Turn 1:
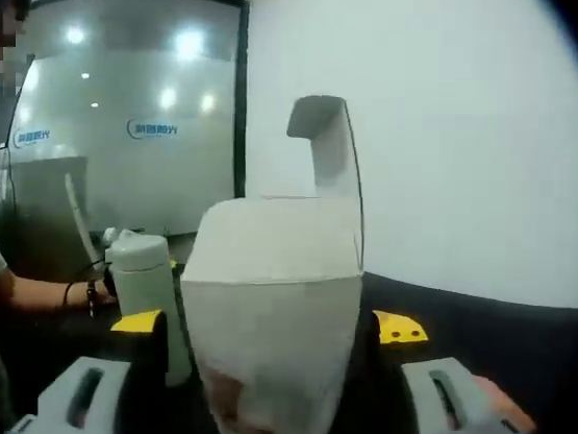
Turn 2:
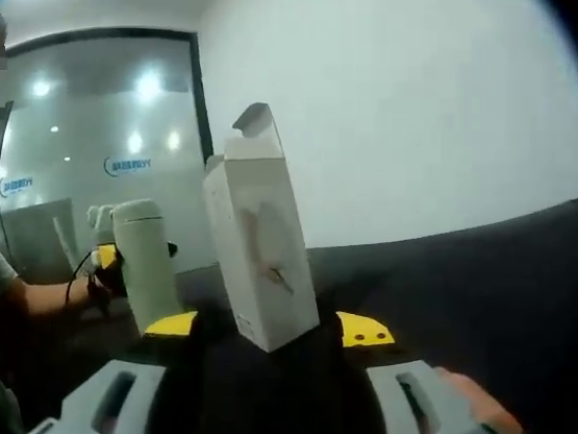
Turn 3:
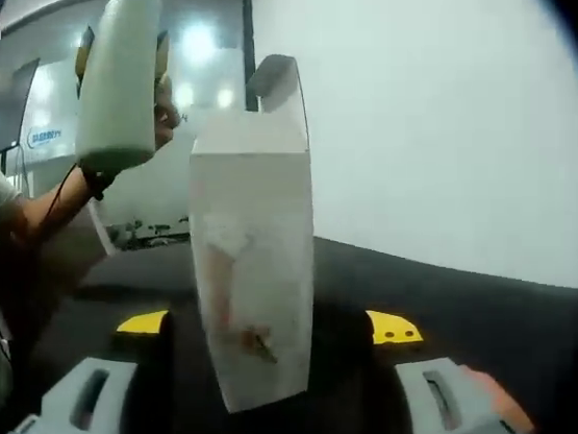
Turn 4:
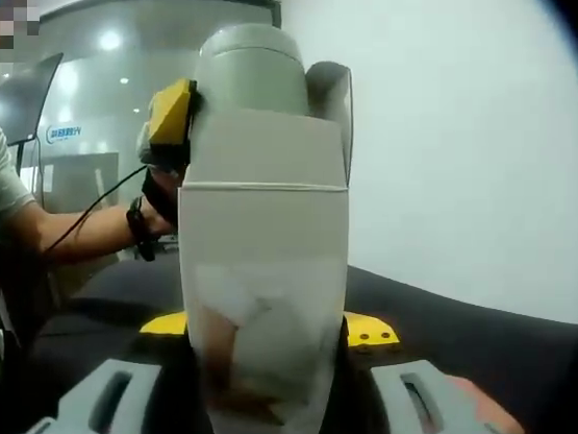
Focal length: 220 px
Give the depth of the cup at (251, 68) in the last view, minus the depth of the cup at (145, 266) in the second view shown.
-10.4 cm
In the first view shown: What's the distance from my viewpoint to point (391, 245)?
51.5 cm
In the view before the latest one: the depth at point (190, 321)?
24.1 cm
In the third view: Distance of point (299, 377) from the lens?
13.3 cm
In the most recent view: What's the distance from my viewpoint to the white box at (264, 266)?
7.2 cm
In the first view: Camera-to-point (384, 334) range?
7.7 cm
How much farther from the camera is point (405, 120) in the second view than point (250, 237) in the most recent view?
37.8 cm
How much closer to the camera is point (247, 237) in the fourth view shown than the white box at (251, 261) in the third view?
4.0 cm
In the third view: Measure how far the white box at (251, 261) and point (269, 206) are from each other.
3.0 cm
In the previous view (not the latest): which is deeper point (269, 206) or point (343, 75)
Point (343, 75)
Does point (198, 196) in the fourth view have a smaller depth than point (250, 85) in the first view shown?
Yes
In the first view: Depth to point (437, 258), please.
42.0 cm
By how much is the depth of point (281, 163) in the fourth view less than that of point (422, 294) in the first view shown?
32.0 cm
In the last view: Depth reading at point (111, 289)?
31.8 cm
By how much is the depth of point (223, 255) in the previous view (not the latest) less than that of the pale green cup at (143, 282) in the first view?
4.5 cm
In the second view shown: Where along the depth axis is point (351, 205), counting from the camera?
59.8 cm
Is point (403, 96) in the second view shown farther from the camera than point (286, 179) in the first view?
No
